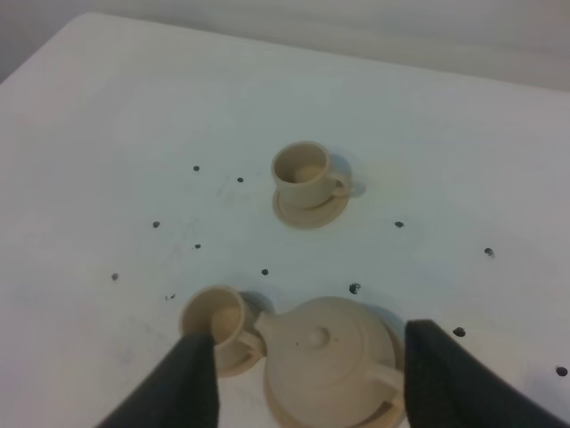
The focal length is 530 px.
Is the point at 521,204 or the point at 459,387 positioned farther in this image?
the point at 521,204

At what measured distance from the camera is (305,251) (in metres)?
0.490

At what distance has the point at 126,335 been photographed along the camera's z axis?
48.6 centimetres

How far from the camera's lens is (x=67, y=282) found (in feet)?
1.790

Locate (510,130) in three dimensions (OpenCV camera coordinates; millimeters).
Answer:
(215, -81, 514)

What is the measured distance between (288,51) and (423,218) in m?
0.323

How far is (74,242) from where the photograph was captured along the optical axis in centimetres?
57.7

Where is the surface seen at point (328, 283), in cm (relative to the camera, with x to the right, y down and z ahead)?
(3.8, 5.8, 46.3)

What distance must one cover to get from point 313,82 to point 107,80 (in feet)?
1.027

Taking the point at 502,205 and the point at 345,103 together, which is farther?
the point at 345,103

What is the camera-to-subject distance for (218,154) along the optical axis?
0.603 meters

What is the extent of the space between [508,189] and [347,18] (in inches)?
11.74

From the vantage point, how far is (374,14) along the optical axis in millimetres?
620

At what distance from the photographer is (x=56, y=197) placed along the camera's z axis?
633 millimetres

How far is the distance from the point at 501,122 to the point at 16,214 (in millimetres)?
541

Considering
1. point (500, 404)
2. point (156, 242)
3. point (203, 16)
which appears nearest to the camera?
point (500, 404)

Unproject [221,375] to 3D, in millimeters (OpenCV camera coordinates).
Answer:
(-51, 129, 436)

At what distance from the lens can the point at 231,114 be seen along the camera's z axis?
643 millimetres

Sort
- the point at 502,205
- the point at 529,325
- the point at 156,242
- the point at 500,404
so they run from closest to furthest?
the point at 500,404 → the point at 529,325 → the point at 502,205 → the point at 156,242

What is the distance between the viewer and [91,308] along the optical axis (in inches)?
20.35

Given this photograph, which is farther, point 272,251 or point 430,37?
point 430,37

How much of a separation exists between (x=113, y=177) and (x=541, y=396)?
1.589 ft

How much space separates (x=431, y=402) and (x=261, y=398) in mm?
333
